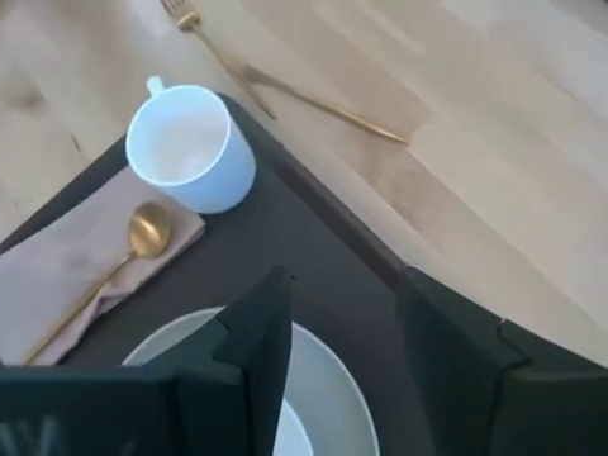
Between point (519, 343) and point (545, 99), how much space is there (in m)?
0.378

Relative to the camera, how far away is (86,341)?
1.213 feet

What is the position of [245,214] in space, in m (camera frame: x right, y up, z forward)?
(-0.055, 0.012, 0.381)

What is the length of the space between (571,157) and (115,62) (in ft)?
1.571

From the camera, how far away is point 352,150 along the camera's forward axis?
38.6 cm

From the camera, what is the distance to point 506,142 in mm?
364

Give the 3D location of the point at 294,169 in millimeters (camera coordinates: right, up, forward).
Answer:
(-9, 55, 385)

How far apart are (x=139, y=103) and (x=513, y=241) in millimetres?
396

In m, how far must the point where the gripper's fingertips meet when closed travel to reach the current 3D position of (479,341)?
0.045

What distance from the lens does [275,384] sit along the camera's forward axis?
0.087 meters

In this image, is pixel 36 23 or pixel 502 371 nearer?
pixel 502 371

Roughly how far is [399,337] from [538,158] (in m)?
0.198

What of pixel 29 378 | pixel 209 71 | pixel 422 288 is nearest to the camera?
pixel 29 378

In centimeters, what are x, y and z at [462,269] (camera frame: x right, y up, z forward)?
(13.2, -3.4, 33.8)

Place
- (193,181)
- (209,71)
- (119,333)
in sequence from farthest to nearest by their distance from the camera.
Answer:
(209,71)
(119,333)
(193,181)

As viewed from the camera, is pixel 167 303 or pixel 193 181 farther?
pixel 167 303

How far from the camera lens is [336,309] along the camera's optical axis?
342 mm

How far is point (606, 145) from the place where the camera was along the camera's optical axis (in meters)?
0.348

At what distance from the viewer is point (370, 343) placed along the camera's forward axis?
330 mm

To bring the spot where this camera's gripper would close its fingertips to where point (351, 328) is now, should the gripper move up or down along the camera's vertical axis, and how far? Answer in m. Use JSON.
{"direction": "down", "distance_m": 0.064}

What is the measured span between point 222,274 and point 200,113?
140 mm

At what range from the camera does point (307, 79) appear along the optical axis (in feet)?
1.369

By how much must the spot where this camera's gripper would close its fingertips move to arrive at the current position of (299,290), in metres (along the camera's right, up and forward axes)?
(-0.014, -0.035, 0.243)

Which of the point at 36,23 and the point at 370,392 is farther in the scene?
the point at 36,23

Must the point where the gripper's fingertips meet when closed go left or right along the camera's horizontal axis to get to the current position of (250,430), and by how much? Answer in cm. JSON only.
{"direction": "left", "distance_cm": 2.0}

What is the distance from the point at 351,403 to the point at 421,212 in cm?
16.8

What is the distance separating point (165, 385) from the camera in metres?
0.036
